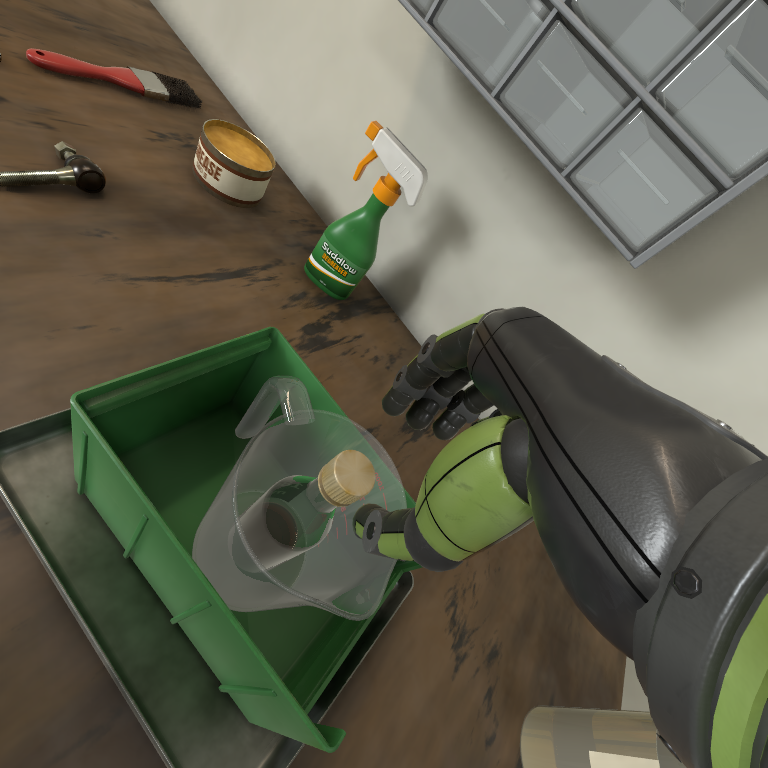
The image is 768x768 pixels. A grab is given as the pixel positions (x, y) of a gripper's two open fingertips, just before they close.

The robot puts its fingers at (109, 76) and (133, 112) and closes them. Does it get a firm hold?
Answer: No

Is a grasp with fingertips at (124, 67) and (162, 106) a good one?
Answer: Yes

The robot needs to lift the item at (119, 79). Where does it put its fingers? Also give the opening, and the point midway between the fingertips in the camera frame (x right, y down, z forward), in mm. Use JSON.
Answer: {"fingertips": [[114, 65], [139, 99]], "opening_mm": 73, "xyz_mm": [-386, -453, 571]}

